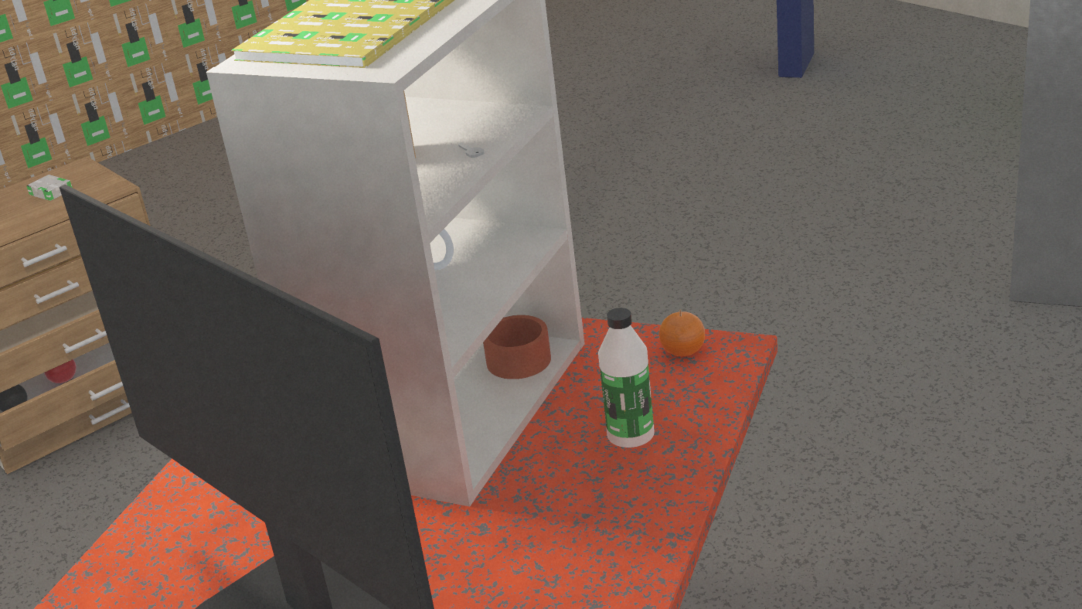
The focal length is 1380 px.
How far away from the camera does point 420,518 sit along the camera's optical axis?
169.5cm

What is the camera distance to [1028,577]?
2.57 m

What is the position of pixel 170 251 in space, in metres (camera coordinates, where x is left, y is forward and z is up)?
(0.363, 1.351, 0.052)

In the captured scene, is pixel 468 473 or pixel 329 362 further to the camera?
pixel 468 473

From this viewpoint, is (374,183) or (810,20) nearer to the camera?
(374,183)

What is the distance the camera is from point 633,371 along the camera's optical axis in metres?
1.71

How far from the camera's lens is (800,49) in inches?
184.37

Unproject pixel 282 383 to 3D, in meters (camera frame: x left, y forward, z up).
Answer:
(0.243, 1.299, -0.075)

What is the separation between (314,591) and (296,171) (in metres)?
0.47

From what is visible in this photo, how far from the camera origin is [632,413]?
174.4cm

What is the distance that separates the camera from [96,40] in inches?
183.37

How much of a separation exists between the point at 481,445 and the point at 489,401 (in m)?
0.10

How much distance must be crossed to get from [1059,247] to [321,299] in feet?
7.27

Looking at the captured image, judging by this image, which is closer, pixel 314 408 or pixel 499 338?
pixel 314 408

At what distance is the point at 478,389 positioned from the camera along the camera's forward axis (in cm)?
189.8

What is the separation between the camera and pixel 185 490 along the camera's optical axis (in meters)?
1.80

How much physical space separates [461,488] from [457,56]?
56.3 centimetres
